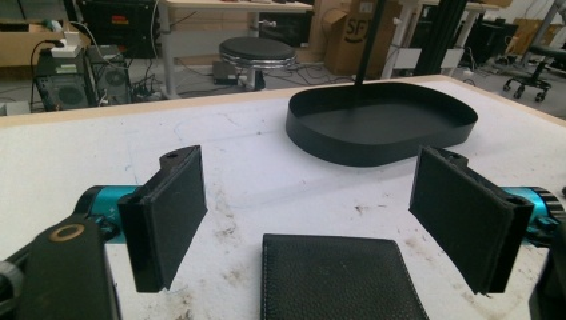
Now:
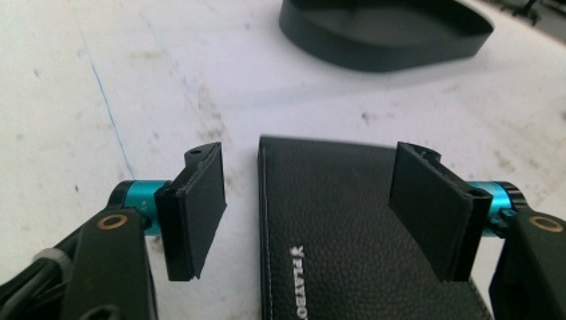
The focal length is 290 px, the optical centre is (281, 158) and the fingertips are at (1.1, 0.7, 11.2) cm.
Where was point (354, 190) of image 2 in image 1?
[342, 281]
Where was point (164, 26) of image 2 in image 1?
[192, 138]
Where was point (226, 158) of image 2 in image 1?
[235, 252]
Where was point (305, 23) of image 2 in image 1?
[303, 128]
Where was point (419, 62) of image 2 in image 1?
[410, 153]
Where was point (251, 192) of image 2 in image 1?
[255, 285]
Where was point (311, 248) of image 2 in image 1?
out of view
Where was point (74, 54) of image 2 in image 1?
[123, 169]
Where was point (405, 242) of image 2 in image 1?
out of view
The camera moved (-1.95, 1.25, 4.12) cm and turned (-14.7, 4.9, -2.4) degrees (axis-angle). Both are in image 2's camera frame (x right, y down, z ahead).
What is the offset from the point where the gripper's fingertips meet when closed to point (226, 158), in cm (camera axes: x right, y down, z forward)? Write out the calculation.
In image 1: (235, 252)
Lens distortion: small
With the camera's turn undone = (235, 252) rotated by (14.7, -4.9, 2.4) degrees = (210, 173)
Parallax in x = 210 - 226 = -16 px
Pixels from centre = 210 - 281 = -71 px
Depth = (focal length × move right - pixels from centre × move ahead) / parallax = (290 × (-1.95) - (-71) × 4.12) / (-16) = (-565.5 - (-292.52)) / (-16) = -272.98 / (-16) = 17.1 cm
Right of the camera = (x - centre x) × depth / focal length = (226 - 281) × 17.1 / 290 = -3.2 cm
Down from the camera = (y - centre y) × depth / focal length = (158 - 158) × 17.1 / 290 = 0.0 cm
From the fingertips = (right, down, depth) - fingertips = (-3.2, 0.0, 17.1) - (1.1, 0.7, 11.2) = (-4.3, -0.7, 5.9) cm
If I closed now, would that point be between the fingertips? no
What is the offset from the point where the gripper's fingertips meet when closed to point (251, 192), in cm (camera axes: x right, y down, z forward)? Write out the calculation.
In image 1: (255, 285)
Lens distortion: small
With the camera's turn undone = (255, 285) rotated by (14.7, -4.9, 2.4) degrees = (229, 203)
Parallax in x = 229 - 251 = -22 px
Pixels from centre = 229 - 281 = -52 px
Depth = (focal length × move right - pixels from centre × move ahead) / parallax = (290 × (-1.95) - (-52) × 4.12) / (-22) = (-565.5 - (-214.24)) / (-22) = -351.26 / (-22) = 16.0 cm
Right of the camera = (x - centre x) × depth / focal length = (251 - 281) × 16.0 / 290 = -1.7 cm
Down from the camera = (y - centre y) × depth / focal length = (192 - 158) × 16.0 / 290 = 1.9 cm
From the fingertips = (right, down, depth) - fingertips = (-1.7, 1.9, 16.0) - (1.1, 0.7, 11.2) = (-2.8, 1.2, 4.8) cm
If I closed now, would that point be between the fingertips? no
